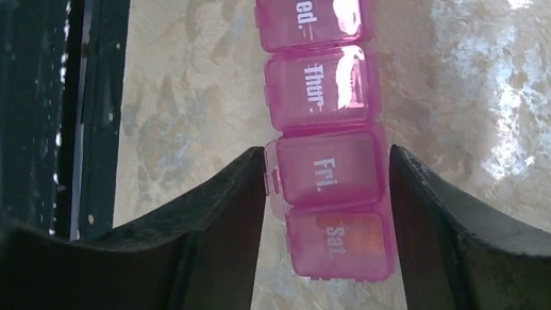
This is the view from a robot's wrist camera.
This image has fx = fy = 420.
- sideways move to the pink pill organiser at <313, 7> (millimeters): left by 5
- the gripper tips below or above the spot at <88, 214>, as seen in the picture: above
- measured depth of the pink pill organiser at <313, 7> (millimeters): 144
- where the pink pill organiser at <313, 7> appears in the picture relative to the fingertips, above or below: above
